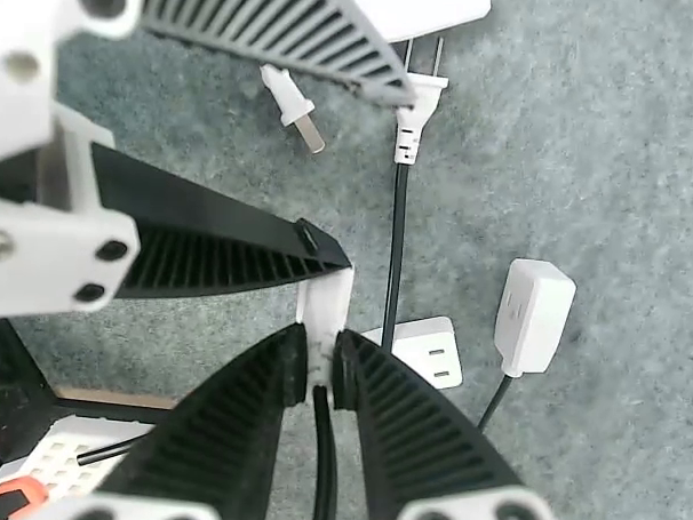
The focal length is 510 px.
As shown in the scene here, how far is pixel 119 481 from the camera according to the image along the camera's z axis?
0.076 meters

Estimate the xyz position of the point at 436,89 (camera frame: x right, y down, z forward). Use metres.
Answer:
(0.037, -0.071, 0.214)

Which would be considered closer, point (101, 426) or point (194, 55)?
point (194, 55)

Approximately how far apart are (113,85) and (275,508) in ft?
0.737

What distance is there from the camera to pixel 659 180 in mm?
246

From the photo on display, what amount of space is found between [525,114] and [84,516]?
0.222 metres

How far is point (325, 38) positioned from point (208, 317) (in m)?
0.179

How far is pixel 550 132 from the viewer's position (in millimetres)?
234

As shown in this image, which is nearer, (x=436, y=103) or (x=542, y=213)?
(x=436, y=103)

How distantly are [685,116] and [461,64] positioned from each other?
0.366ft

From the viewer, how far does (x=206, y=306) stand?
0.245 metres

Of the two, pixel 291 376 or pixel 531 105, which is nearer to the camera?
pixel 291 376

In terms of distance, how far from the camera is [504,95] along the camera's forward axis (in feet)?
0.746

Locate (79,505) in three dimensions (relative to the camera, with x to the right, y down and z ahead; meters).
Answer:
(-0.035, 0.032, 0.069)

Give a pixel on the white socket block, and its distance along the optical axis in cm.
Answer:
(534, 311), 23.0 cm

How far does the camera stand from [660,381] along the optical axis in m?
0.281

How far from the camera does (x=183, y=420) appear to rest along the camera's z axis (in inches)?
3.54

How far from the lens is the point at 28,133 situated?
69 mm
